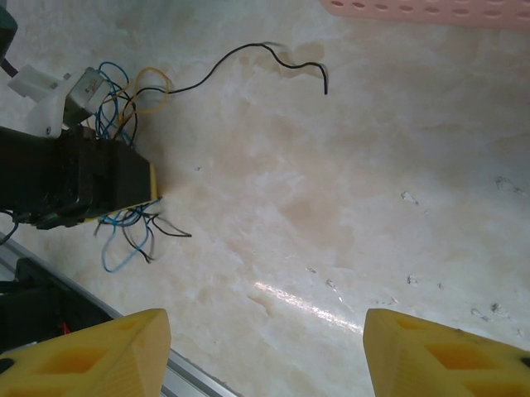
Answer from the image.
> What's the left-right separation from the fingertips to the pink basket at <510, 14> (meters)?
Right by 0.137 meters.
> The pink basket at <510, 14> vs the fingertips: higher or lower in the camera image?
Higher.
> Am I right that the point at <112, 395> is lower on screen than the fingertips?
Yes.
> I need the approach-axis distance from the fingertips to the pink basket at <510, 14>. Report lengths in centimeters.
About 13.9 centimeters.
